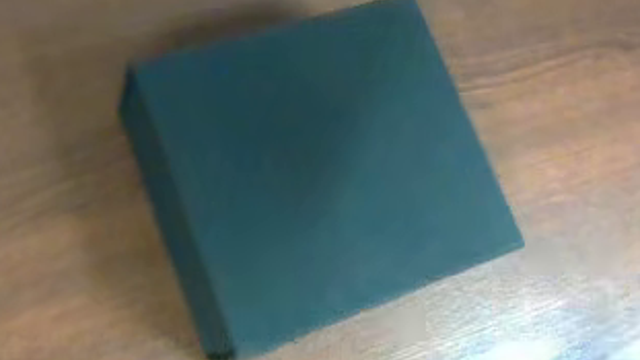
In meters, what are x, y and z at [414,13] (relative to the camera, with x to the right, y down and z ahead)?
(0.062, -0.112, 0.463)

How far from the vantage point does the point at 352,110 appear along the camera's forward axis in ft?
1.387

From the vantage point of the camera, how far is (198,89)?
0.388 metres

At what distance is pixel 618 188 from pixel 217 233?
15.09 inches

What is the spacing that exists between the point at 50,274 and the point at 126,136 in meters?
0.107

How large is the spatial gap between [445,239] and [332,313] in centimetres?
8.9

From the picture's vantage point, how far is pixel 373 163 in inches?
16.41

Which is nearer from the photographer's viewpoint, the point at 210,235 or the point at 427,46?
the point at 210,235

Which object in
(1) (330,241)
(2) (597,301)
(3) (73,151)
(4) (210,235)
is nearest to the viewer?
(4) (210,235)

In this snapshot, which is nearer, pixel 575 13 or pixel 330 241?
pixel 330 241

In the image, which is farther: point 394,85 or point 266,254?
point 394,85

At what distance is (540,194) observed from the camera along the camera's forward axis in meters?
0.565

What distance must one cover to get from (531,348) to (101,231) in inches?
12.94

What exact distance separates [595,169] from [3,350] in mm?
484

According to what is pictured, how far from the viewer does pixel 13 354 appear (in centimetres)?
38.5

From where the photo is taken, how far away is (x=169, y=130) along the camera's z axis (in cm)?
37.4

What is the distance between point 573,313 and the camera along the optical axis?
0.545 meters

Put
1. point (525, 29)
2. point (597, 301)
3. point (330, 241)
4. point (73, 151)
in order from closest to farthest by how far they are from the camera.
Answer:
1. point (330, 241)
2. point (73, 151)
3. point (597, 301)
4. point (525, 29)

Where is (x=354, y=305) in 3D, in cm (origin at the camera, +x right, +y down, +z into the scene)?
(1.9, 7.2, 38.6)

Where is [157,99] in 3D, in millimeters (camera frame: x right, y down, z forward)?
(-94, -46, 377)

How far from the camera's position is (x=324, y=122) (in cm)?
41.3

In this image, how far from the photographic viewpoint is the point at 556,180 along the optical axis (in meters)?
0.576

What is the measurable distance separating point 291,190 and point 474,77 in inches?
9.82
